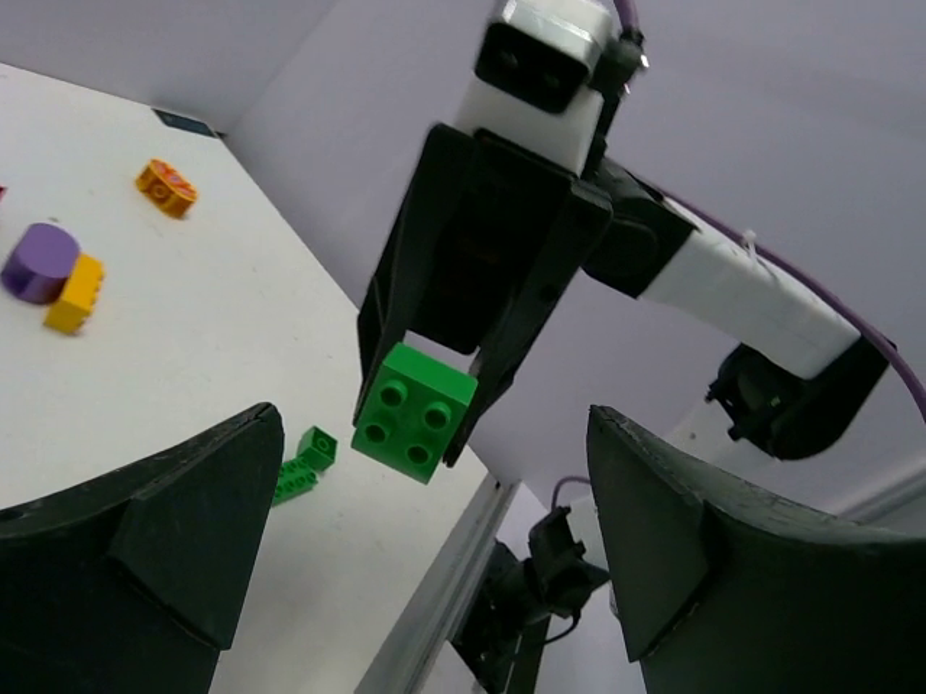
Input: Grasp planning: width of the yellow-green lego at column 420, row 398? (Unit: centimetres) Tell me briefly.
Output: Around 3 centimeters across.
